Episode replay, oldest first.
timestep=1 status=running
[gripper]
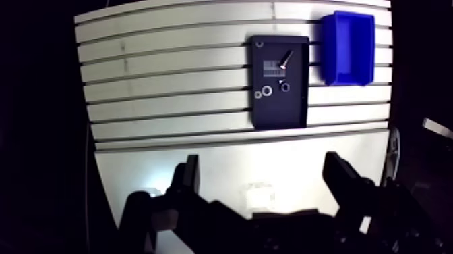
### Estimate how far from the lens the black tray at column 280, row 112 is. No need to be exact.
Around 59 centimeters

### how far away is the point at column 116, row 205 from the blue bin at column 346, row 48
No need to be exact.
Around 73 centimeters

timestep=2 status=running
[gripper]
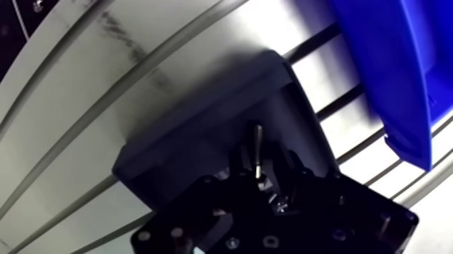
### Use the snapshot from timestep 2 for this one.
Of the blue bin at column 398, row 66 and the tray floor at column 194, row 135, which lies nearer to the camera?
The blue bin

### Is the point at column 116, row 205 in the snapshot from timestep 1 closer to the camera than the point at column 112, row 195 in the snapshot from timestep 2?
No

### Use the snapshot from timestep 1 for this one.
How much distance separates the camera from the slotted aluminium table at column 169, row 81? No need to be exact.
Around 57 centimeters

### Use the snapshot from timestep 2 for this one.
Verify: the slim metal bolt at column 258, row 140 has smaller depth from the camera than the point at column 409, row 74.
No

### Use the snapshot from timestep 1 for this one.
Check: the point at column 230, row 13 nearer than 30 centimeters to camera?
No

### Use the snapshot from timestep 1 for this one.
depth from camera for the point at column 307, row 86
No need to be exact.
Around 55 centimeters

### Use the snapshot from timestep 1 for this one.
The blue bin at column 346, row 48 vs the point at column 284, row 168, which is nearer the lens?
The blue bin at column 346, row 48

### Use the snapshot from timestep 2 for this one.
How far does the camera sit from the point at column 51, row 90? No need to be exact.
Around 16 centimeters

